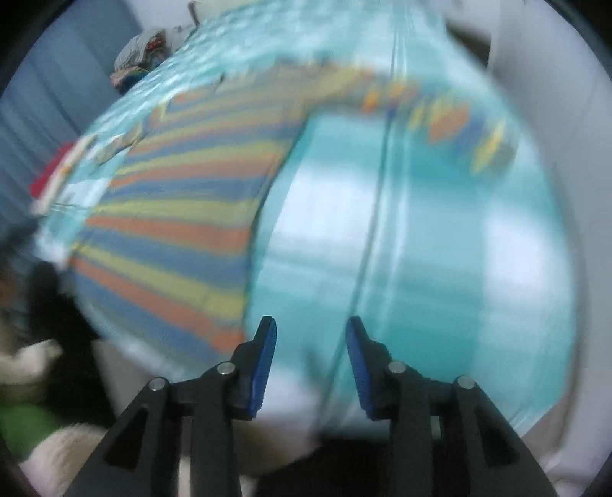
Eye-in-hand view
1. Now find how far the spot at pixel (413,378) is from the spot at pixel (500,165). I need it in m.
0.249
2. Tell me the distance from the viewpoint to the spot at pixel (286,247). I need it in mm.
183
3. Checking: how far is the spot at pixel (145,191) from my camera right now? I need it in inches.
10.0
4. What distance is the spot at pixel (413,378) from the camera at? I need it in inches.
2.7
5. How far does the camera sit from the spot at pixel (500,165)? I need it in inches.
6.9
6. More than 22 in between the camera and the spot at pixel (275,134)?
no
